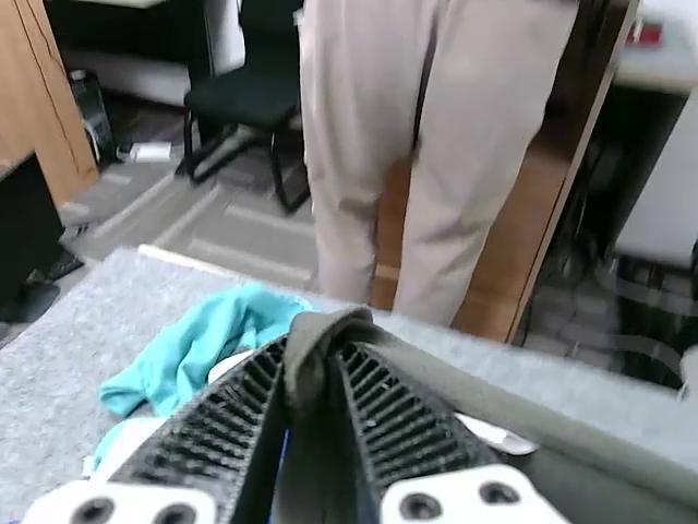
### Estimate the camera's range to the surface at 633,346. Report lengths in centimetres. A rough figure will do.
about 142 centimetres

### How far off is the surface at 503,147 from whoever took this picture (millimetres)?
about 721 millimetres

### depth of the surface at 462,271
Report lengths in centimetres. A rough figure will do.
about 91 centimetres

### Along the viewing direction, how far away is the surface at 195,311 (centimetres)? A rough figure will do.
about 56 centimetres

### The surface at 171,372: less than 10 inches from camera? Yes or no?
no

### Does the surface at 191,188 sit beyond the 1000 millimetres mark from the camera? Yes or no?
yes

